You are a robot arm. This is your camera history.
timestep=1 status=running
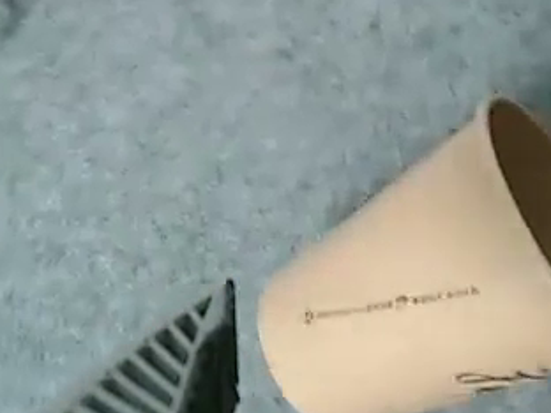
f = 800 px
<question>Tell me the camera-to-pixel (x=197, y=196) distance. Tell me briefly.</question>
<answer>Roughly 283 millimeters from the viewpoint.</answer>
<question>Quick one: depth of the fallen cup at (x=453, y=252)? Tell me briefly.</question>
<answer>The camera is 174 millimeters from the fallen cup at (x=453, y=252).</answer>
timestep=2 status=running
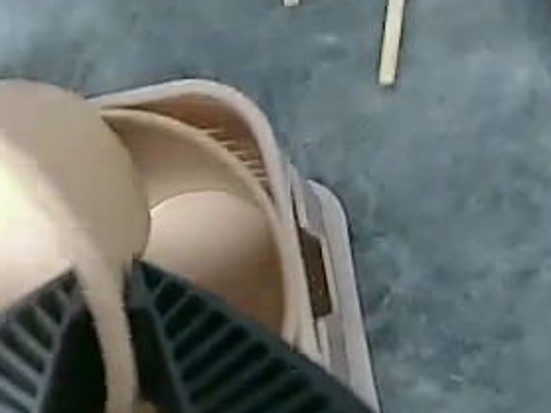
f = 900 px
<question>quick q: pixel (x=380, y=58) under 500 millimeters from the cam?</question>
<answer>yep</answer>
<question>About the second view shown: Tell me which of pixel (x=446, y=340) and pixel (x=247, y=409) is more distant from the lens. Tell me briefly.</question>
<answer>That's pixel (x=446, y=340).</answer>
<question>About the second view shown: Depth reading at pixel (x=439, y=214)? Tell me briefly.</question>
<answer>I'd estimate 317 millimeters.</answer>
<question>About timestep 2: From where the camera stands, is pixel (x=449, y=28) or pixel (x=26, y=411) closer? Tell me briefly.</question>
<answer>Pixel (x=26, y=411) is in front.</answer>
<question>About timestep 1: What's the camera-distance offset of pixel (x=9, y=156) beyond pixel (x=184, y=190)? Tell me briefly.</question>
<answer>Roughly 43 millimeters farther from the camera.</answer>
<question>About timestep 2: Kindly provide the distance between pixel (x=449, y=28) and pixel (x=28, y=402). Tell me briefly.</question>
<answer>254 millimeters</answer>
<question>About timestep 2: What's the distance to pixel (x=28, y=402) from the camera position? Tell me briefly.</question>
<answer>I'd say 96 millimeters.</answer>
